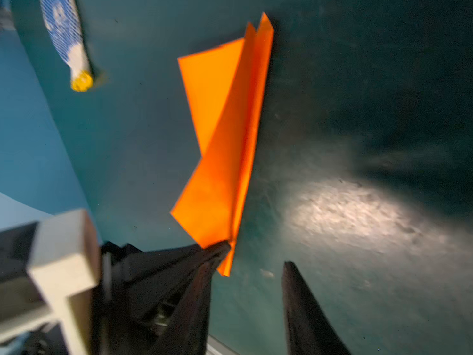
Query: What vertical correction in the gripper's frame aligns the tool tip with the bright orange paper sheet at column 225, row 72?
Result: 6.8 cm up
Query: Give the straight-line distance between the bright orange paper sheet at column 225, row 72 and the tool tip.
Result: approx 11.6 cm
